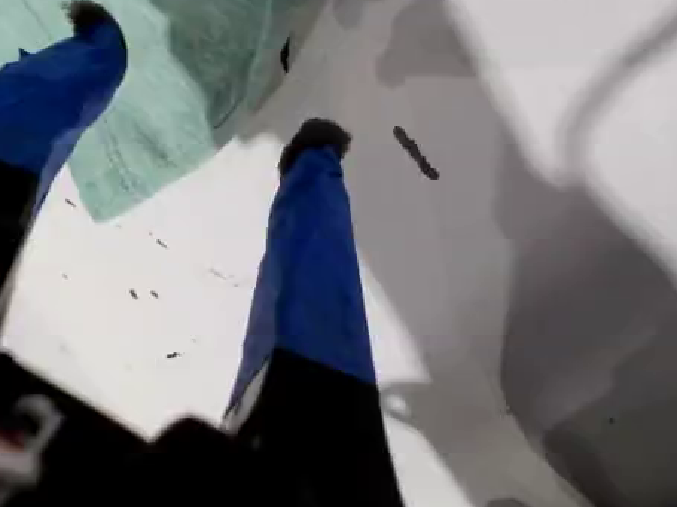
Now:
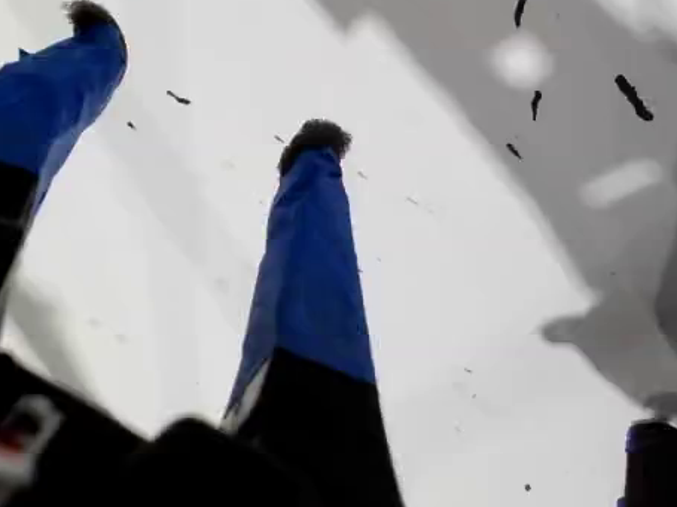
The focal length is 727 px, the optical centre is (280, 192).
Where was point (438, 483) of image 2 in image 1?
out of view
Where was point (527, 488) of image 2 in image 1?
out of view
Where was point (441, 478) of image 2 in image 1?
out of view
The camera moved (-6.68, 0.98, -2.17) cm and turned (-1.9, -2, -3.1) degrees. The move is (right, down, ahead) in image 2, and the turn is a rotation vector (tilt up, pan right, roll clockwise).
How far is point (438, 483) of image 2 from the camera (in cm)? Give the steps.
In image 1: out of view, so can't triangulate
Estimated depth ~ 26.9 cm
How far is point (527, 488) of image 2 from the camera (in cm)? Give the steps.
In image 1: out of view, so can't triangulate
Estimated depth ~ 24.9 cm
